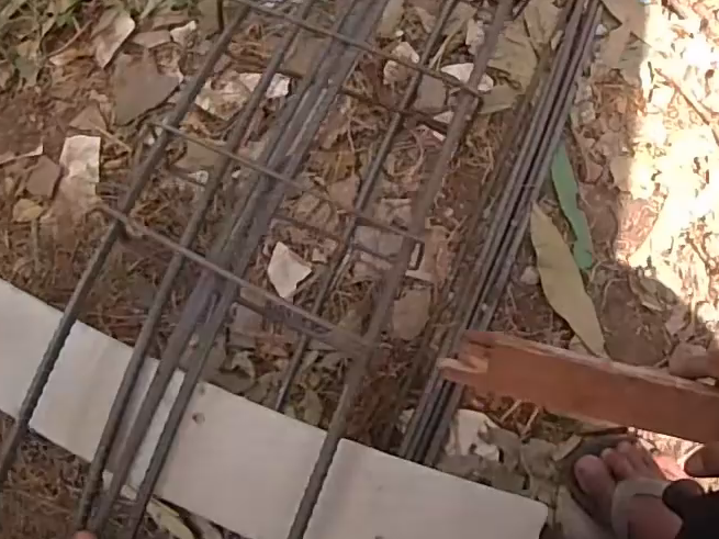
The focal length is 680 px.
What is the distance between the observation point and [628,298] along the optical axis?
71.0 centimetres

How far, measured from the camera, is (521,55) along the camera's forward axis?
79.3 centimetres

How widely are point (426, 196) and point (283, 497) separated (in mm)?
253

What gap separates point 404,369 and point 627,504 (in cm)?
26.6

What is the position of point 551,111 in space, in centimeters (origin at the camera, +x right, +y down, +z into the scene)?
(22.9, -18.9, 77.2)

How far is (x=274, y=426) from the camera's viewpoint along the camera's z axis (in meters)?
0.499

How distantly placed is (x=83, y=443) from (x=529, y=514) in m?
0.337

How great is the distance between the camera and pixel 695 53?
2.621 ft

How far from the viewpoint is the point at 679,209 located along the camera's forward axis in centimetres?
73.8

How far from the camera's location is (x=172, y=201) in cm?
75.1

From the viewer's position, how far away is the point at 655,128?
77.5 cm

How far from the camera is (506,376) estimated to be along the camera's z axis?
1.501 ft

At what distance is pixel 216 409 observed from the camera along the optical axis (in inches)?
19.57

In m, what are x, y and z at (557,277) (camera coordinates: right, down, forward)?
(0.214, 0.010, 0.713)

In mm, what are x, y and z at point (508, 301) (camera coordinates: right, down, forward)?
(157, 35, 707)
